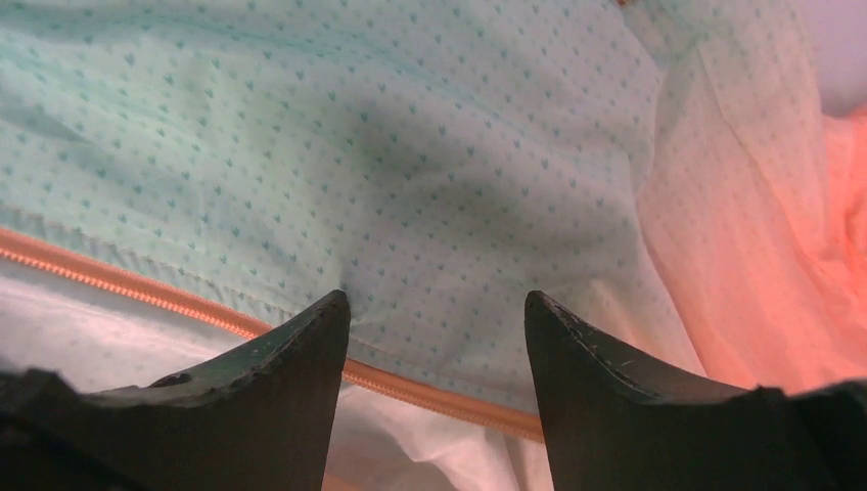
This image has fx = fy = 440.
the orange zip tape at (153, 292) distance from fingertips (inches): 3.4
